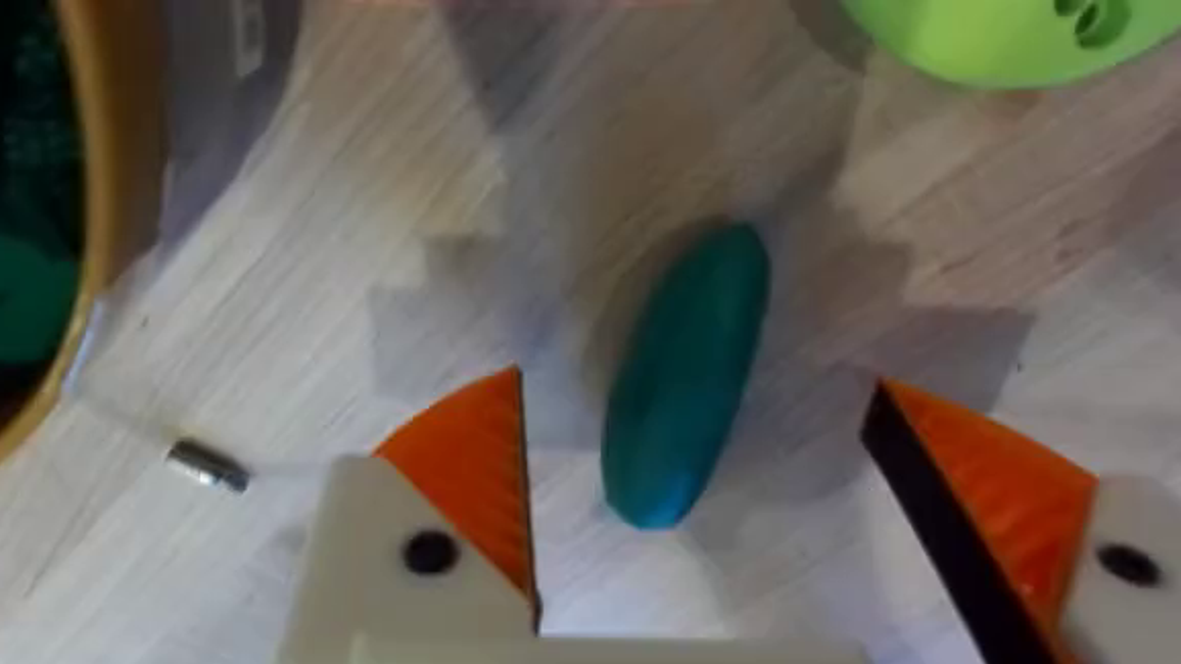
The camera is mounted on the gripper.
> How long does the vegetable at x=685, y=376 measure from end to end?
0.087 meters
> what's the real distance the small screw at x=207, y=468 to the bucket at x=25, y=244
0.139 meters
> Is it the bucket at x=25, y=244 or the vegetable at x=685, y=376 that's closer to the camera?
the bucket
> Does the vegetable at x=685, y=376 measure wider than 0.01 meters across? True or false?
true
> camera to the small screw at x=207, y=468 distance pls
0.227 meters
